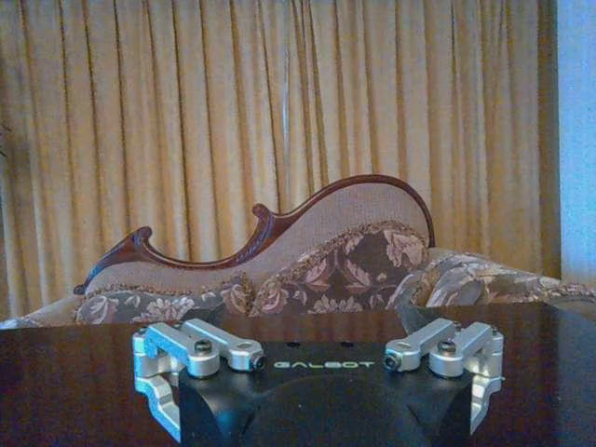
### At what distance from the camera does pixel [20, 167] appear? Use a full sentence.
From the lens, pixel [20, 167] is about 2.20 metres away.

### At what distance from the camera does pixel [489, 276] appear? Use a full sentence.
From the lens, pixel [489, 276] is about 1.10 metres away.

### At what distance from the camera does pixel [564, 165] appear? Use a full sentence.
From the lens, pixel [564, 165] is about 1.79 metres away.

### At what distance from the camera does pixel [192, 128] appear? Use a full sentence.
From the lens, pixel [192, 128] is about 2.19 metres away.

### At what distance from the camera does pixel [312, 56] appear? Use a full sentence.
From the lens, pixel [312, 56] is about 2.20 metres away.

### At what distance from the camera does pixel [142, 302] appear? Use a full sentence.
From the lens, pixel [142, 302] is about 1.46 metres away.

